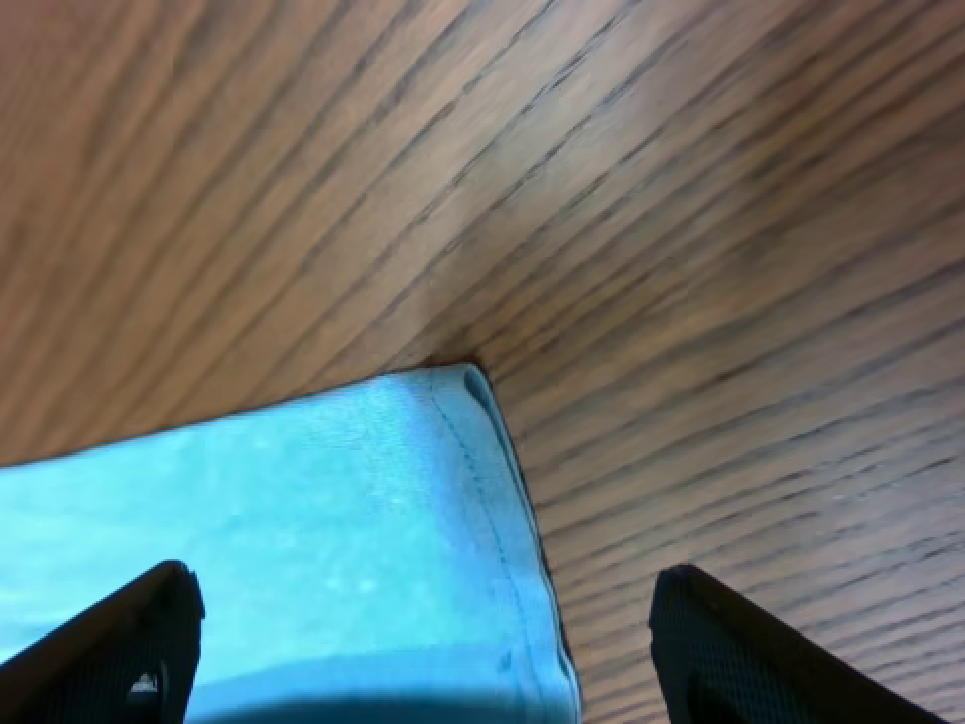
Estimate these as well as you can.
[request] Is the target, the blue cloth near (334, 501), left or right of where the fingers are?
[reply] Left
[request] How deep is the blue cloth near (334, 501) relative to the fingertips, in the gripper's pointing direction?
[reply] About 7.5 centimetres
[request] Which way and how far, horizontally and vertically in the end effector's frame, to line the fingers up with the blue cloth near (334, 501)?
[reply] 2.5 centimetres to the left and 3.9 centimetres down
